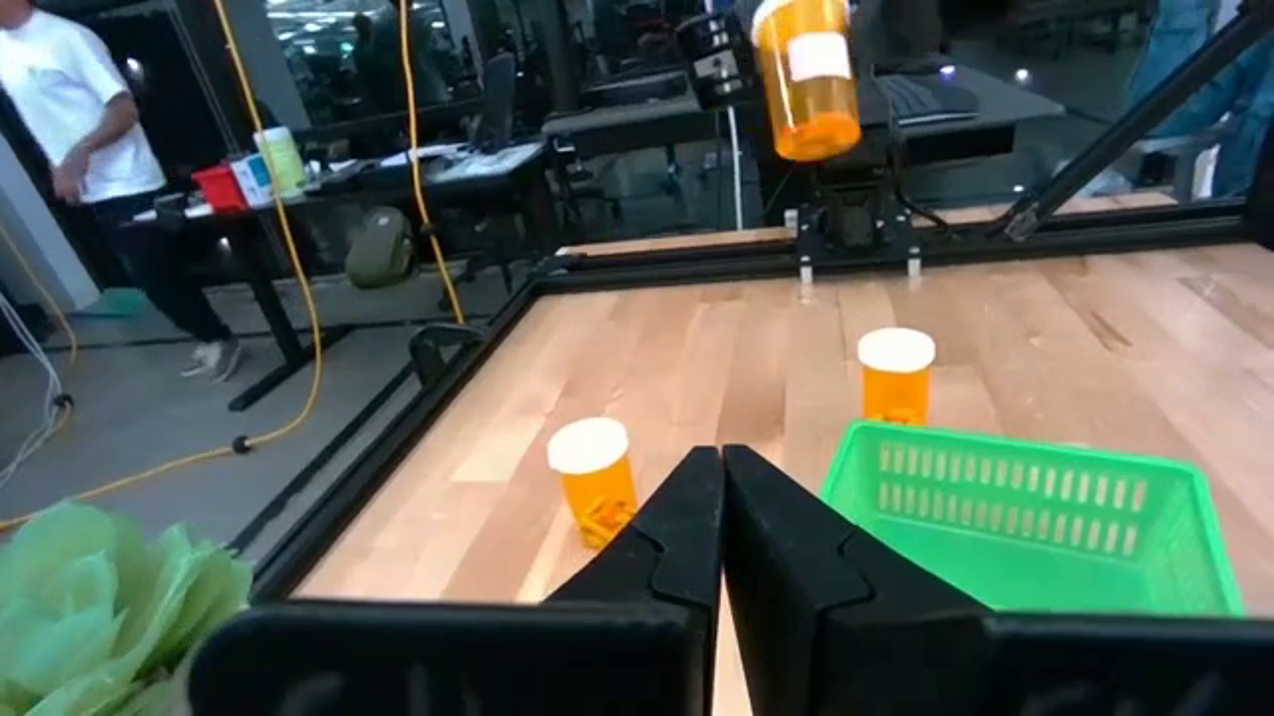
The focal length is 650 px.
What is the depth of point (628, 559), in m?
0.07
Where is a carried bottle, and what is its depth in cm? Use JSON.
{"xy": [817, 96], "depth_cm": 28.7}
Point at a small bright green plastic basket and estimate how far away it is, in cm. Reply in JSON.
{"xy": [1060, 528], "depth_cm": 31.9}
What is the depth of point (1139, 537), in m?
0.30
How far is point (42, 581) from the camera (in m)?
0.18
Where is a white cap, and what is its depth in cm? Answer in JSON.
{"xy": [896, 349], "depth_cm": 39.9}
